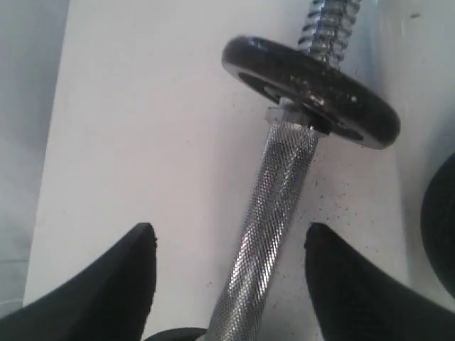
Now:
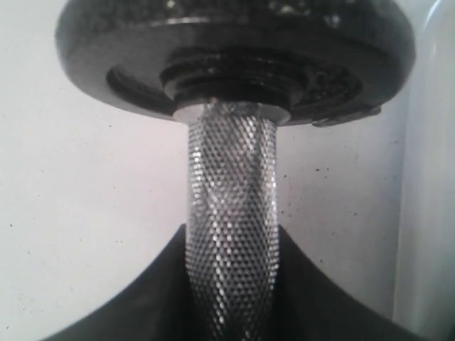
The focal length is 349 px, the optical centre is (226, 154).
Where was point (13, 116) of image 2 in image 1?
[109, 150]
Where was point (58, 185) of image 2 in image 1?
[153, 186]
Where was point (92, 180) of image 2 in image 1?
[174, 176]
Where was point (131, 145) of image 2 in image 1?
[194, 142]
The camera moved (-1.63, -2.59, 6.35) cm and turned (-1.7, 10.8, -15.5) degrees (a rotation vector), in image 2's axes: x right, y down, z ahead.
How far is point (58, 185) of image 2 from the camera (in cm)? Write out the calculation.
Same point in image 1: (153, 186)
Lens distortion: small
Without the rotation = (153, 186) rotated by (1.7, -10.8, 15.5) degrees = (77, 146)
Disparity in y = 146 - 185 = -39 px
Pixels from centre = 146 - 154 = -8 px
Depth = (focal length · move down - pixels from centre · move ahead) / disparity = (349 · (-2.59) - (-8) · 6.35) / (-39) = (-903.91 - (-50.8)) / (-39) = -853.11 / (-39) = 21.9 cm
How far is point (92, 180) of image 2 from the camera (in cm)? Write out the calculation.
Same point in image 1: (174, 176)
Lens distortion: small
Without the rotation = (174, 176) rotated by (1.7, -10.8, 15.5) degrees = (102, 142)
Disparity in y = 142 - 180 = -38 px
Pixels from centre = 142 - 154 = -12 px
Depth = (focal length · move down - pixels from centre · move ahead) / disparity = (349 · (-2.59) - (-12) · 6.35) / (-38) = (-903.91 - (-76.2)) / (-38) = -827.71 / (-38) = 21.8 cm
